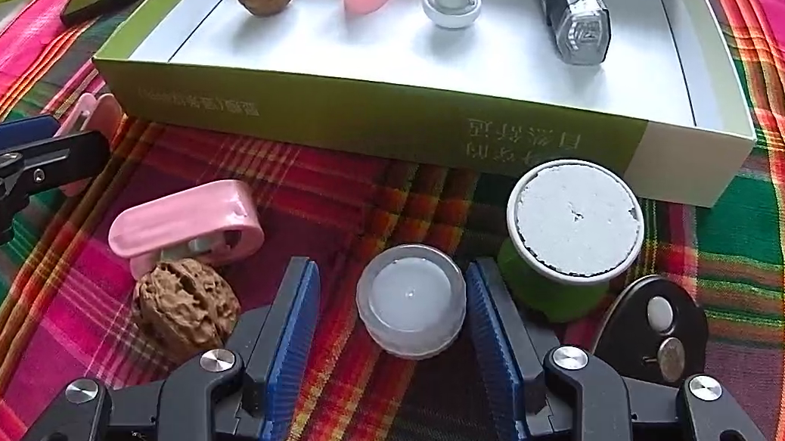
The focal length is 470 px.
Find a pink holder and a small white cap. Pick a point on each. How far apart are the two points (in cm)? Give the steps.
Pink holder: at (187, 226), depth: about 12.4 cm
Small white cap: at (411, 309), depth: about 10.7 cm
Gap across the image: about 6.5 cm
Depth gap = 12.4 - 10.7 = 1.7 cm
Total distance = sqrt(gap across the image^2 + depth gap^2) = sqrt(6.5^2 + 1.7^2) = 6.7 cm
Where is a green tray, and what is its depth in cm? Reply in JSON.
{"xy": [392, 131], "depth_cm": 14.3}
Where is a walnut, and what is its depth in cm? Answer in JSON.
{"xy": [184, 309], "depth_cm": 10.6}
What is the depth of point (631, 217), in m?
0.099
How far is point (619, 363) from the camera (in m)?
0.089
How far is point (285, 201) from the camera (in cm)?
15.2
